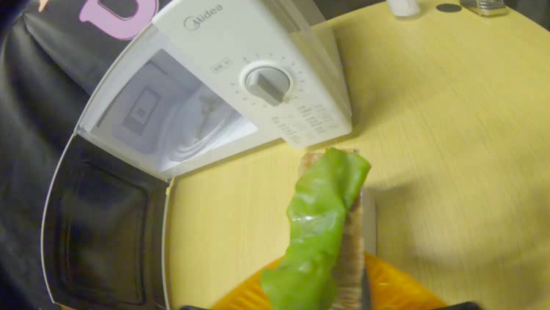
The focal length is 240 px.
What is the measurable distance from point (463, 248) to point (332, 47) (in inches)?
13.53

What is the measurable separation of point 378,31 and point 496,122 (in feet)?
0.934

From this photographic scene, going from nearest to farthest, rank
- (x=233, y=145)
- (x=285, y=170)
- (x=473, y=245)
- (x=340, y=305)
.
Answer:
1. (x=340, y=305)
2. (x=473, y=245)
3. (x=285, y=170)
4. (x=233, y=145)

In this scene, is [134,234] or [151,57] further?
[134,234]

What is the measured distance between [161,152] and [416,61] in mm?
472

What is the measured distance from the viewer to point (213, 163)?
1.307ft

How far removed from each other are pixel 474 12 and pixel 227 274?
25.20 inches

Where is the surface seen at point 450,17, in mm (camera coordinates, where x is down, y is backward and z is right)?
(-288, -260, 292)

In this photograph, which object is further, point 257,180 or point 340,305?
point 257,180

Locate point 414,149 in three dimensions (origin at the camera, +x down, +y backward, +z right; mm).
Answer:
(-6, -208, 140)

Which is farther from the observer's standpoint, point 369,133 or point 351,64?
point 351,64

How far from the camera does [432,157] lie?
192 mm

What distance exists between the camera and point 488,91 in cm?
17.6

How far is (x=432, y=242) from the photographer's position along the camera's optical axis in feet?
0.510

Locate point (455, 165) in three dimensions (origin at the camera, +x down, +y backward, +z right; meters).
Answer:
(0.011, -0.173, 0.168)

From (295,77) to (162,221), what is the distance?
0.363 m

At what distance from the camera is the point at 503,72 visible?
169mm

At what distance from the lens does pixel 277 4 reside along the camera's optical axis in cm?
16.4

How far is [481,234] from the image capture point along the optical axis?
5.09 inches

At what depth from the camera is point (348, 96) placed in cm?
29.7

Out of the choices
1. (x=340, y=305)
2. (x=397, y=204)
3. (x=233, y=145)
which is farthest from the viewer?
(x=233, y=145)

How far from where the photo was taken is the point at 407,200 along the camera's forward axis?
18.9 centimetres

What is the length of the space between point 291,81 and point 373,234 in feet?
0.565
